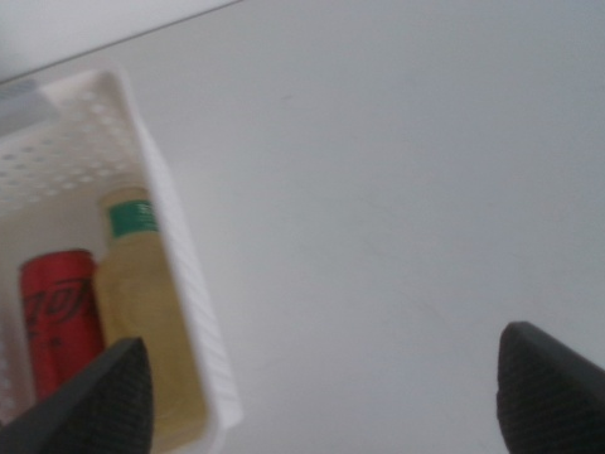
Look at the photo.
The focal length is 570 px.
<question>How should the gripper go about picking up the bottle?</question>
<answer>Come in from above and grip it gently across its narrow width, taking care not to bump the container wall or the item beside it.</answer>
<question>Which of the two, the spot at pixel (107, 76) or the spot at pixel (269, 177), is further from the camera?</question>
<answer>The spot at pixel (269, 177).</answer>
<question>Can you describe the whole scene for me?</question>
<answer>A white container sits on the left side of a plain grey surface, with a red cylindrical item and a yellowish bottle with a green band lying inside it. The rest of the surface is mostly bare. Two dark, blurry gripper fingers reach in from the bottom corners.</answer>
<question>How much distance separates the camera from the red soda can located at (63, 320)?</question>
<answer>Approximately 39.5 cm.</answer>
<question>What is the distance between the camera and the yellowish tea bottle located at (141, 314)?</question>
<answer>Approximately 38.0 cm.</answer>
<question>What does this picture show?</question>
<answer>It shows a white container holding a red cylindrical item and a yellowish bottle with a green band, on a plain grey surface with dark gripper fingers at the bottom edge.</answer>
